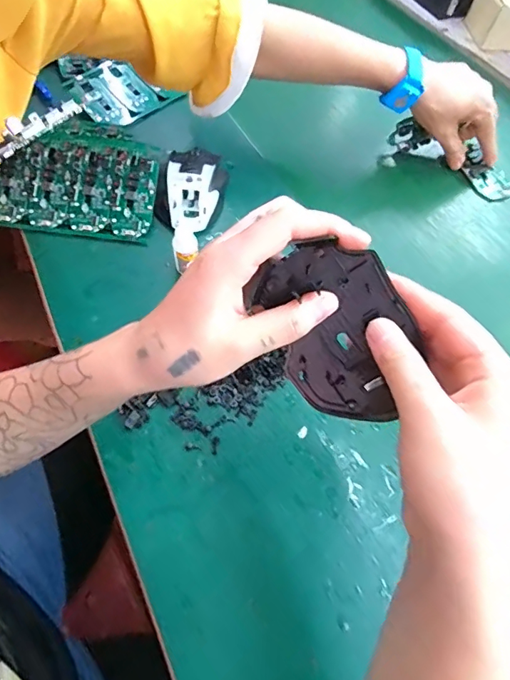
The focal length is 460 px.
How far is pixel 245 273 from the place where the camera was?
0.775ft

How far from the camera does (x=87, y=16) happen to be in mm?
396

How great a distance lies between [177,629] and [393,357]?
0.852 ft

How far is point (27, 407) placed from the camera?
30.0cm

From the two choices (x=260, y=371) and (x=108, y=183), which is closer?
(x=260, y=371)

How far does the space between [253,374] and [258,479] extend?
0.288ft

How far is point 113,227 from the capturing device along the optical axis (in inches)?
19.21

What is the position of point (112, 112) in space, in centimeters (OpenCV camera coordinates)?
(-19.1, -30.3, 57.2)

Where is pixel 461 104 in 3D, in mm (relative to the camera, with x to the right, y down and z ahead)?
(220, -254, 491)

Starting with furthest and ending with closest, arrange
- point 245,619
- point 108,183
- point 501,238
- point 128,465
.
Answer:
point 501,238
point 108,183
point 128,465
point 245,619

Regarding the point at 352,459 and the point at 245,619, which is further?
the point at 352,459

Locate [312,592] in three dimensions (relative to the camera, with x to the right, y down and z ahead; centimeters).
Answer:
(3.9, 18.0, 36.7)

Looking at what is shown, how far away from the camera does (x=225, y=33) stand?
43.6 centimetres

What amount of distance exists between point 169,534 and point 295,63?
463 mm

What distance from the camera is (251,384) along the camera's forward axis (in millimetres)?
427

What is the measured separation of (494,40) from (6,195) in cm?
73.5

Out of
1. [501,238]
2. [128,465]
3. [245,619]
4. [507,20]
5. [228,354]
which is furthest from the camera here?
[507,20]

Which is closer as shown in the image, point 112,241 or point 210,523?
point 210,523

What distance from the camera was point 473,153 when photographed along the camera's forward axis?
58.7 centimetres

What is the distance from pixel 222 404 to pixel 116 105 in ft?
1.423

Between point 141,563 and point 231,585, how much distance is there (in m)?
0.070

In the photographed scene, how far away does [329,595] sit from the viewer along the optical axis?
0.368m

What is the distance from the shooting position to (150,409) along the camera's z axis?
1.362 feet
